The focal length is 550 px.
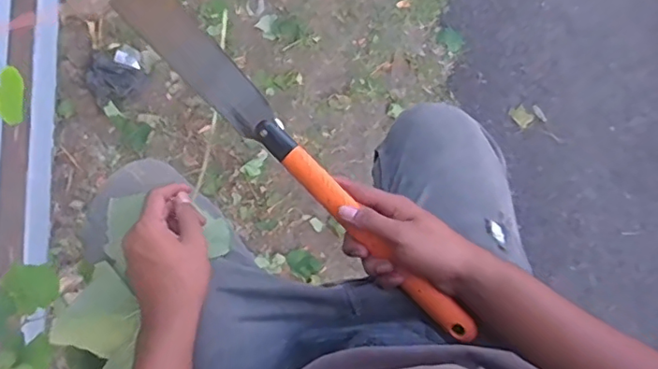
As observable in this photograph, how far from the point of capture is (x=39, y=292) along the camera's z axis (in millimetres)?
746

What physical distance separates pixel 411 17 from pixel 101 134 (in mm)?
1637

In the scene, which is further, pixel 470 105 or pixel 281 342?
pixel 470 105

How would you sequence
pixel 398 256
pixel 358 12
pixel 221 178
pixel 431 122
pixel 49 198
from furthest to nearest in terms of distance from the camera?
pixel 358 12, pixel 221 178, pixel 49 198, pixel 431 122, pixel 398 256

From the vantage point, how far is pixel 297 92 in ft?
8.597

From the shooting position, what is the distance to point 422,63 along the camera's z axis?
2709 mm

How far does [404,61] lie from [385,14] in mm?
291

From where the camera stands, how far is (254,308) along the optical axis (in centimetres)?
60.0

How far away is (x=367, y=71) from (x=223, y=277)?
7.169 feet

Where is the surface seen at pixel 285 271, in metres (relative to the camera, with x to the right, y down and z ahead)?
(-0.186, 0.370, 2.393)

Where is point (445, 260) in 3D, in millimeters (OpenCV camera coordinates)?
(112, 73, 556)

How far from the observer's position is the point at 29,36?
2182 millimetres

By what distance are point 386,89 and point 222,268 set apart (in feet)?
7.065

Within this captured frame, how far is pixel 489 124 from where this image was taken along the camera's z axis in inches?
106.09

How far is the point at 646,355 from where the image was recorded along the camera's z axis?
0.527 m

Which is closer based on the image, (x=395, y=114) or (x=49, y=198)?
(x=49, y=198)

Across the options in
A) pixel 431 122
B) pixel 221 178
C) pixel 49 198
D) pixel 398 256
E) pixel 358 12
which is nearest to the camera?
pixel 398 256

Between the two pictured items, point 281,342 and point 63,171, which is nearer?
point 281,342

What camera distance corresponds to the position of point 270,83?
103.66 inches

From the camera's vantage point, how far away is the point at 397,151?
72.1cm

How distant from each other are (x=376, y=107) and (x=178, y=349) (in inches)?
86.75

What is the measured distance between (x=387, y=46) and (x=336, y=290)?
228.1 cm

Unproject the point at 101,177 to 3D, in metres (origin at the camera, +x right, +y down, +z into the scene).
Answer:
(-1.042, -0.034, 2.467)
